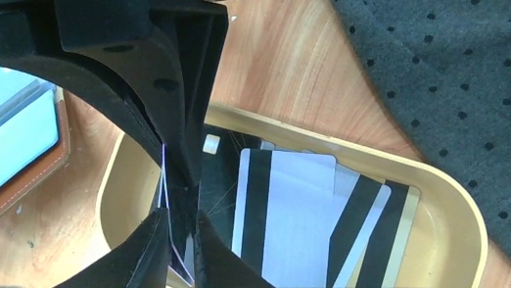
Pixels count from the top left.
Operator: Distance, please: fingertips to the dotted cloth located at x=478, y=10.
Robot: About 21 cm.
Operator: Do I correct left or right to get aligned with the oval tan tray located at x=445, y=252?
Robot: Right.
Operator: How much approach distance remains between the fingertips and the oval tan tray?
Robot: About 3 cm.
